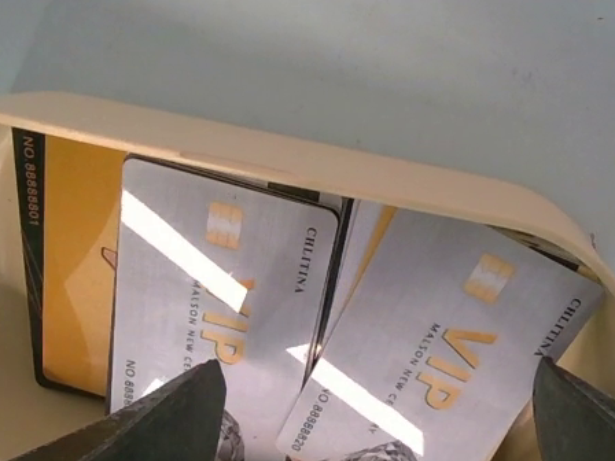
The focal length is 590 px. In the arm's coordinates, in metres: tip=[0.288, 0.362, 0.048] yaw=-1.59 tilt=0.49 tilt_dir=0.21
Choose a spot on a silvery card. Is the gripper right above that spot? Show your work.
Silvery card: pixel (225, 247)
Spot straight below the gripper: (380, 361)
Gap right in the image ~ -0.039 m
Gap up in the image ~ 0.030 m
Image right, in the arm's axes = (cos(yaw), sin(yaw)) = (cos(-1.59), sin(-1.59)) = (-0.019, -1.000)
Image up, in the arm's axes = (-sin(yaw), cos(yaw)) = (1.000, -0.019)
Move = gap right * image right + gap up * image up = -0.039 * (-0.019, -1.000) + 0.030 * (1.000, -0.019) = (0.031, 0.038) m
Goal = tip + move = (0.288, 0.362) + (0.031, 0.038) = (0.319, 0.400) m
Length of the move = sqrt(0.031**2 + 0.038**2) = 0.049 m
Lined up (within 0.02 m)? 0.049 >= 0.02, so no
